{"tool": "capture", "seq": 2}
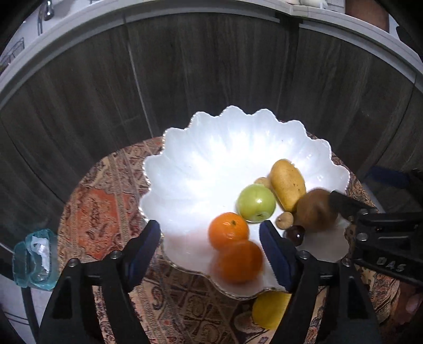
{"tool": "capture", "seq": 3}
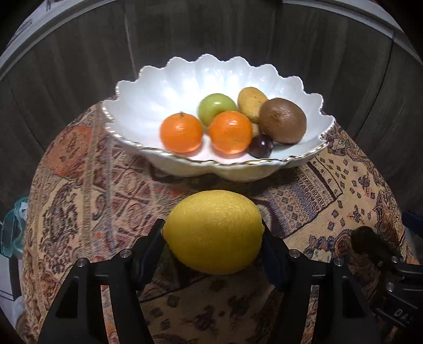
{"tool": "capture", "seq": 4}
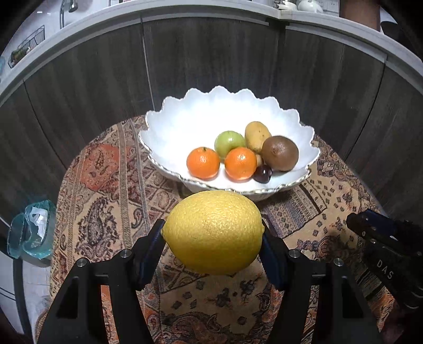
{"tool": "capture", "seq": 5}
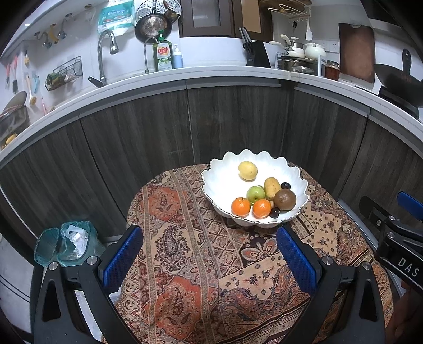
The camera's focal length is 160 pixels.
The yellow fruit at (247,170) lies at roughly 46.5 cm from the camera.
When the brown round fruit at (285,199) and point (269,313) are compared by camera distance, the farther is the brown round fruit at (285,199).
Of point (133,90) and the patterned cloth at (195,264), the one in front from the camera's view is the patterned cloth at (195,264).
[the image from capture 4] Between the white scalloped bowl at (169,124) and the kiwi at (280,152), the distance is 19.7 cm.
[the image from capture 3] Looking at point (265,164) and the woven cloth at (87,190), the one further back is the woven cloth at (87,190).
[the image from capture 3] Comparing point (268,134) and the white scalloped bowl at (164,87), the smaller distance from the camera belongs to point (268,134).
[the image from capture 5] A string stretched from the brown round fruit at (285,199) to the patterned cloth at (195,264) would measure 24.6 cm.
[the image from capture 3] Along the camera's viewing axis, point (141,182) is 16.3 cm out.
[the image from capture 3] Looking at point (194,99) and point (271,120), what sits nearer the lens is point (271,120).
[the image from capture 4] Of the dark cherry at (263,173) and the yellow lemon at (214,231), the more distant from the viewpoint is the dark cherry.
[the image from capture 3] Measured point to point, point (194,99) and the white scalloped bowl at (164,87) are 5.6 cm apart.
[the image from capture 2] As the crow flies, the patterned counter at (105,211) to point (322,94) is 56.4 cm.
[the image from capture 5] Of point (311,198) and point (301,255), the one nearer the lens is point (301,255).
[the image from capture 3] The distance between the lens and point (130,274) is 6.1 cm.
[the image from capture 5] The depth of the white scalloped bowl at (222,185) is 46.3 cm.
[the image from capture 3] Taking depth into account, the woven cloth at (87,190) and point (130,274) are 14.5 cm apart.
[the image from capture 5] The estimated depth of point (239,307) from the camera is 22.0 cm.
